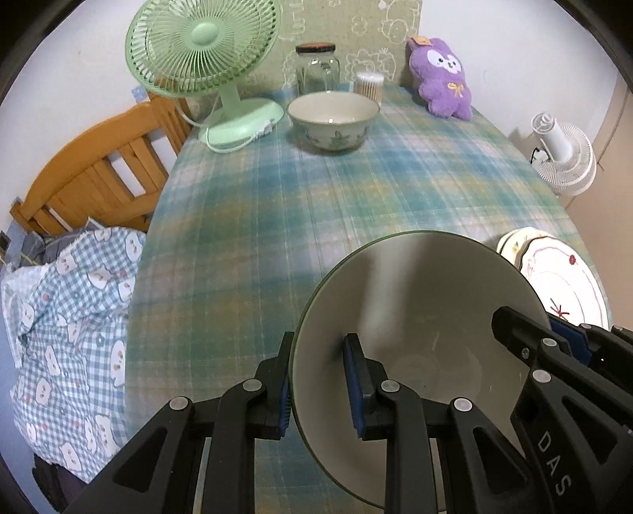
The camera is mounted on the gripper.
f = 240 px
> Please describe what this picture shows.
Black gripper jaws hold a tilted bowl above a table covered with a plaid cloth, on which there are a fan, a glass jar, a smaller bowl, a plush toy and plates.
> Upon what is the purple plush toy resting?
The table with the plaid cloth
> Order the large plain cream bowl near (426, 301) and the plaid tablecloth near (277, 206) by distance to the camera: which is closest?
the large plain cream bowl
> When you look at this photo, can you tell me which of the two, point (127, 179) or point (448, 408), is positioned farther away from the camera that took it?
point (127, 179)
